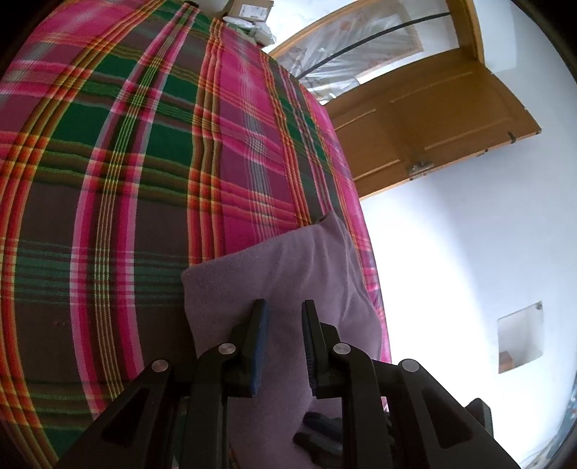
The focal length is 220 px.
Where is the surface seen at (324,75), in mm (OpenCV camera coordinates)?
(303, -1416, 1408)

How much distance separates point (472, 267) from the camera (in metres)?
1.054

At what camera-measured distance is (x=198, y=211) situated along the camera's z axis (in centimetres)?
15.9

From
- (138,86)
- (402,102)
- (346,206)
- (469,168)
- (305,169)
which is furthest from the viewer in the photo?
(402,102)

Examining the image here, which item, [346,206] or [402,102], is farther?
[402,102]

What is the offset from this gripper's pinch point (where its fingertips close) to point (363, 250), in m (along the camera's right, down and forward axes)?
(0.145, -0.029, 0.281)

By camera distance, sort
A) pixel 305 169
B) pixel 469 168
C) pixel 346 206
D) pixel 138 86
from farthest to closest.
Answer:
1. pixel 469 168
2. pixel 346 206
3. pixel 305 169
4. pixel 138 86

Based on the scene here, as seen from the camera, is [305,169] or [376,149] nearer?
[305,169]

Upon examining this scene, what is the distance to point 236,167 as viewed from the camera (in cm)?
20.7

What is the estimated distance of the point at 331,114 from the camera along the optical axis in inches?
63.83

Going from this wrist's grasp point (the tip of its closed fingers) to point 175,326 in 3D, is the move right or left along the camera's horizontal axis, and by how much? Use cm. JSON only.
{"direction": "left", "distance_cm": 6.8}

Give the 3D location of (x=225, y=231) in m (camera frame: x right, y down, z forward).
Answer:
(-0.050, -0.013, 0.174)

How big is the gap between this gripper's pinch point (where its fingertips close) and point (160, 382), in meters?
0.085

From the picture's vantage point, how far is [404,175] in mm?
1176

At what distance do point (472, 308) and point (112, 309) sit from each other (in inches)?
63.78

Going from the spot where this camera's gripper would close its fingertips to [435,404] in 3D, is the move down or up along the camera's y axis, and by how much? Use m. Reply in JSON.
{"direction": "down", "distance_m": 0.018}

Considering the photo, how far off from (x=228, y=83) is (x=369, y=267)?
395 mm

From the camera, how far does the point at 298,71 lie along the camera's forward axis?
1356 mm

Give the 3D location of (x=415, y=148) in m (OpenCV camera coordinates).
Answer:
(0.808, -0.628, 1.140)

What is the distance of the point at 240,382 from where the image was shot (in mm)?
69

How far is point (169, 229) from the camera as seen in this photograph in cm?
13.6

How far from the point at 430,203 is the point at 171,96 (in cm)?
154.2

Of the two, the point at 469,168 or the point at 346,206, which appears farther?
the point at 469,168

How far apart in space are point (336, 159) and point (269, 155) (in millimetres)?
246

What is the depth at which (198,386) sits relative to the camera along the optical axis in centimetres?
6.1

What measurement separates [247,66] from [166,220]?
0.343 metres

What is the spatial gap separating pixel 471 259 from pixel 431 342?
61.2cm
